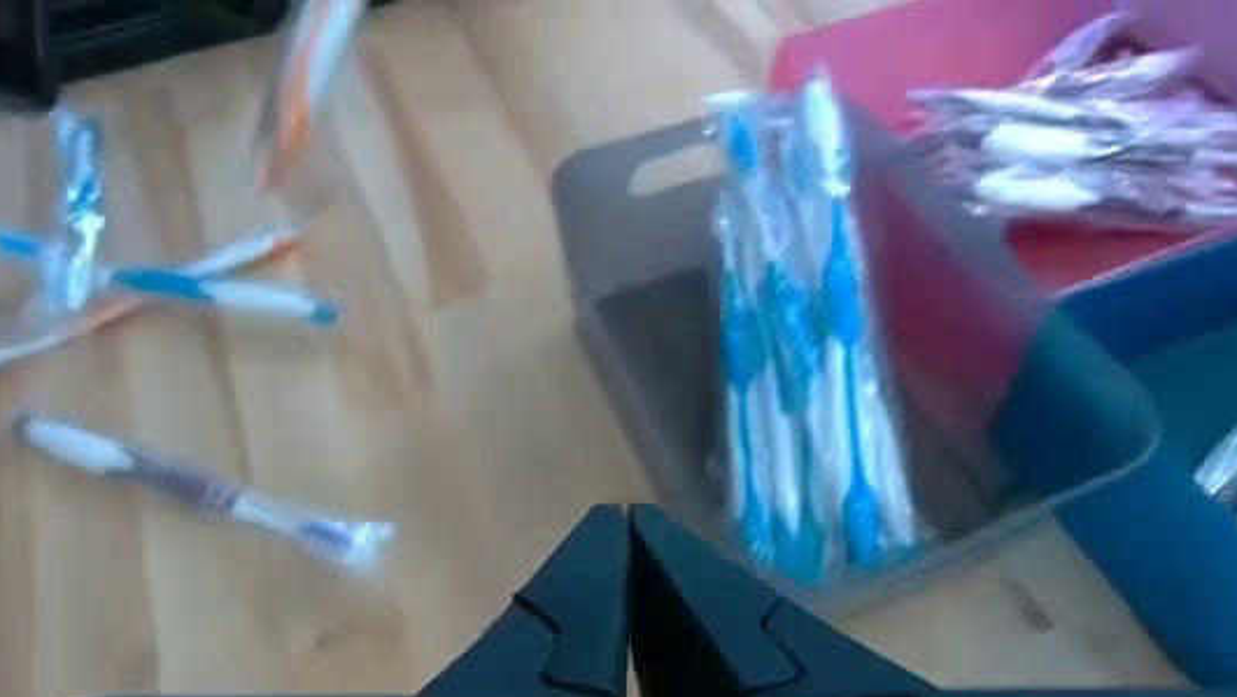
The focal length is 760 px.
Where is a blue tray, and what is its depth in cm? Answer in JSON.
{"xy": [1205, 318], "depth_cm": 32.9}
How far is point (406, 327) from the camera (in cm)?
36.3
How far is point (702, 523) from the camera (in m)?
0.293
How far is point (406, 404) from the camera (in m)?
0.338
